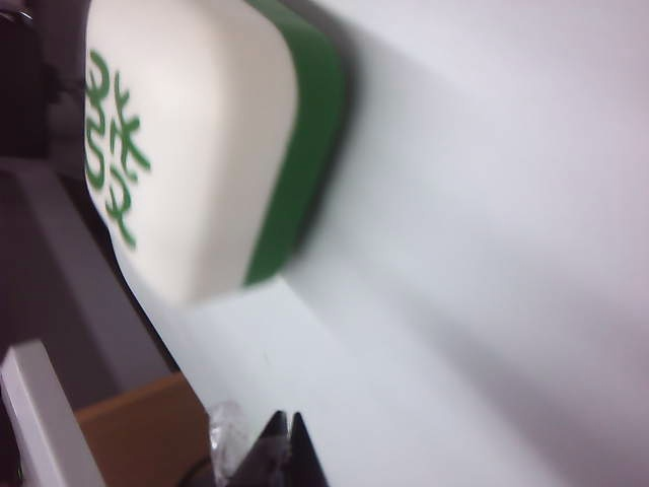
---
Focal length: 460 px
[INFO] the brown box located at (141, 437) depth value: 1.215 m
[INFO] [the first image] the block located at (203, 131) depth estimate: 0.119 m
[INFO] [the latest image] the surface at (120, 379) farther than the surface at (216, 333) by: 1.277 m
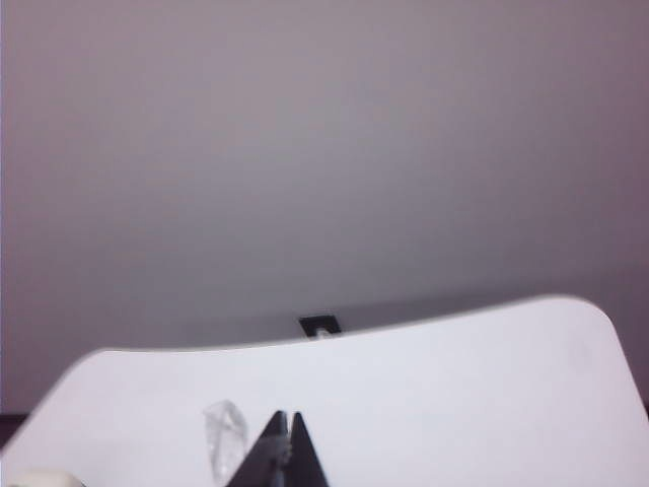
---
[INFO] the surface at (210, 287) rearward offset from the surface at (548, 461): 0.643 m
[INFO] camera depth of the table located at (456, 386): 0.451 m
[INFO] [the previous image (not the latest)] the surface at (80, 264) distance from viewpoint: 1.887 m
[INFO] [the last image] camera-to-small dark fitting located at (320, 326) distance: 1.026 m
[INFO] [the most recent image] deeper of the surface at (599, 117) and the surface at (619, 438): the surface at (599, 117)
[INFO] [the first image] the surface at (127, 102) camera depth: 0.130 m
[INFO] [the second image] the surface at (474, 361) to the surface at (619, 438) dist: 0.138 m
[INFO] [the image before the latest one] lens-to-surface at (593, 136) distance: 0.103 m
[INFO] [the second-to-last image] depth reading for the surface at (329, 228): 0.174 m
